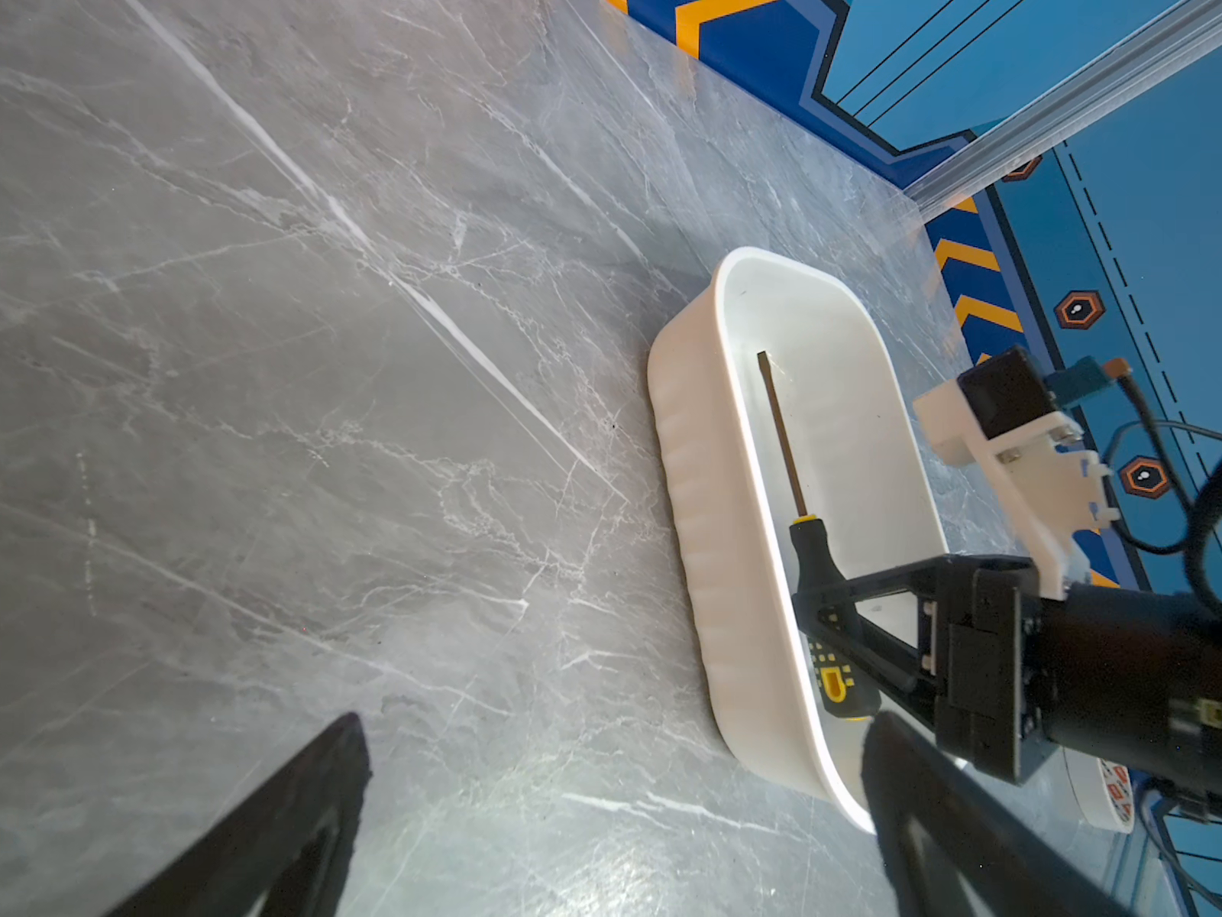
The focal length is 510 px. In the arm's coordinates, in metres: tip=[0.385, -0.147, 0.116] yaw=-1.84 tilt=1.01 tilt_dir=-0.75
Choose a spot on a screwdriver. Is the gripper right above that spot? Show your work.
Screwdriver: pixel (848, 692)
Going straight down, the gripper lands at: (431, 717)
Gap right in the image ≈ 0.188 m
Gap up in the image ≈ 0.003 m
Image right, in the arm's axes = (cos(yaw), sin(yaw)) = (cos(-1.84), sin(-1.84)) = (-0.266, -0.964)
Image up, in the arm's axes = (-sin(yaw), cos(yaw)) = (0.964, -0.266)
Move = gap right × image right + gap up × image up = 0.188 × (-0.266, -0.964) + 0.003 × (0.964, -0.266) = (-0.047, -0.182) m
New position = tip + move = (0.385, -0.147) + (-0.047, -0.182) = (0.338, -0.329) m
Length of the move = √((-0.047)² + (-0.182)²) = 0.188 m
Lined up (within 0.02 m)? 0.188 ≥ 0.02, so no
